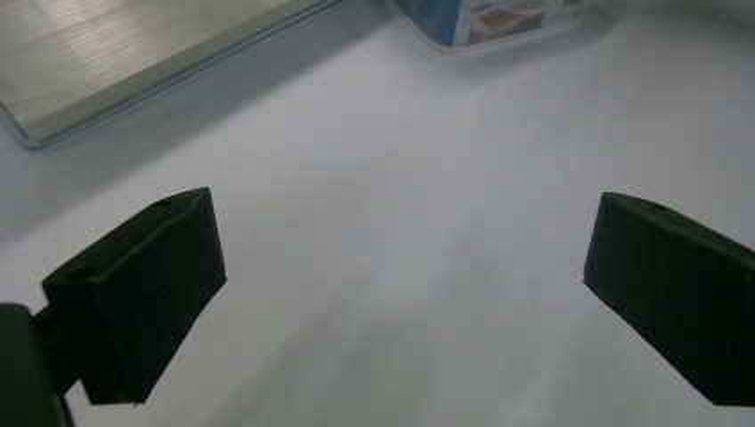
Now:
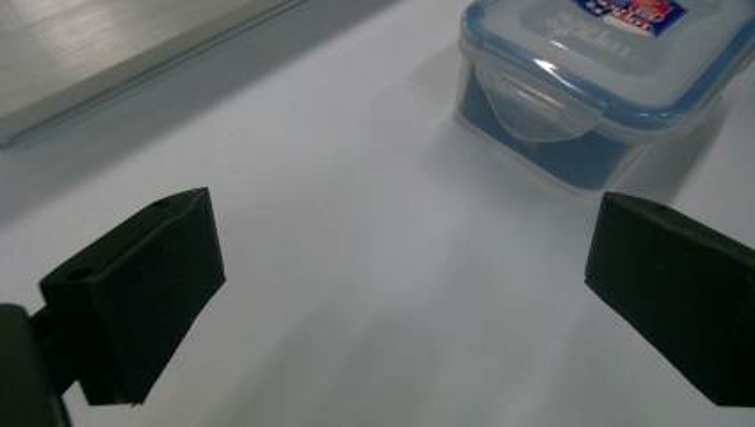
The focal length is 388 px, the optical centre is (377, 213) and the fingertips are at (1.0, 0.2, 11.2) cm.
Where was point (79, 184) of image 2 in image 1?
[109, 185]
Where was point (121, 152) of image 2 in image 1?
[150, 154]
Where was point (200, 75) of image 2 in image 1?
[225, 79]
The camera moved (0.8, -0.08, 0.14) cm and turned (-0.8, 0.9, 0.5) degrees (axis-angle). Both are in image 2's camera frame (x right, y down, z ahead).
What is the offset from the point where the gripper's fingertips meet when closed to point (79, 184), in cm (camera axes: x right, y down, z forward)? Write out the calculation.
Same point in image 1: (109, 185)
Lens distortion: small
Corrected for the turn = (109, 185) rotated by (0.8, -0.9, -0.5) degrees = (99, 182)
Disparity in x = 99 - 79 = 20 px
Pixels from centre = 99 - 377 = -278 px
Depth = (focal length × move right - pixels from centre × move ahead) / disparity = (388 × 0.8 - (-278) × 0.14) / 20 = (310.4 - (-38.92)) / 20 = 349.32 / 20 = 17.5 cm
Right of the camera ≈ -13.7 cm
Down from the camera ≈ -1.4 cm
Offset = (right, down, depth) - fingertips = (-13.7, -1.4, 17.5) - (1.0, 0.2, 11.2) = (-14.7, -1.6, 6.3) cm
Between the fingers? no
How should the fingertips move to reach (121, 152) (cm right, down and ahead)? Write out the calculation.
Same point in image 1: (150, 154)
Lens distortion: small
Corrected for the turn = (150, 154) rotated by (0.8, -0.9, -0.5) degrees = (141, 150)
Disparity in x = 141 - 121 = 20 px
Pixels from centre = 141 - 377 = -236 px
Depth = (focal length × move right - pixels from centre × move ahead) / disparity = (388 × 0.8 - (-236) × 0.14) / 20 = (310.4 - (-33.04)) / 20 = 343.44 / 20 = 17.2 cm
Right of the camera ≈ -11.5 cm
Down from the camera ≈ -2.8 cm
Offset = (right, down, depth) - fingertips = (-11.5, -2.8, 17.2) - (1.0, 0.2, 11.2) = (-12.5, -3.0, 6.0) cm
Between the fingers? no
